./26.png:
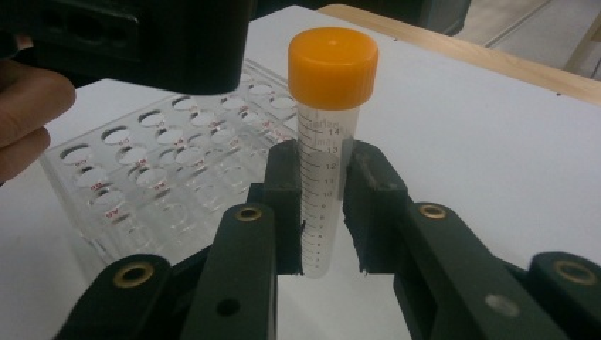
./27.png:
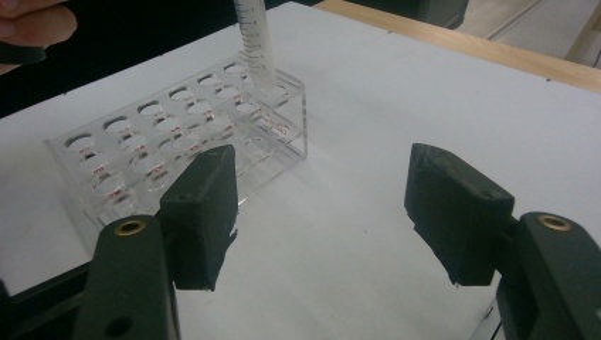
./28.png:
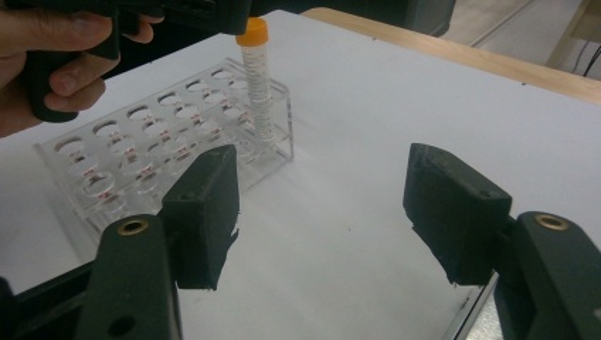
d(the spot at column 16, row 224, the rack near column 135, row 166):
14.3 centimetres.
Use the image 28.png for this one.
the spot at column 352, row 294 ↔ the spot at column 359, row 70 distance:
28.3 centimetres.
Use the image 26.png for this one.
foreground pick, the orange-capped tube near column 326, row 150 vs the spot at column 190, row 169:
The orange-capped tube near column 326, row 150.
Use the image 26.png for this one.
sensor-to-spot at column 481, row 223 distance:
22.1 centimetres.
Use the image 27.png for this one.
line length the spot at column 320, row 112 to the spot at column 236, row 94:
11.2 centimetres.
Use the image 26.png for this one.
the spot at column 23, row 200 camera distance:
24.6 centimetres.
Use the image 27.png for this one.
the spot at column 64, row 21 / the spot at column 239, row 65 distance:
12.5 centimetres.
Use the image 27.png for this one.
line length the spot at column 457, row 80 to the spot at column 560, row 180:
15.1 centimetres.
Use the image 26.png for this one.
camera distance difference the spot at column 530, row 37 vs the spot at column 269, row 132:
178.0 centimetres.
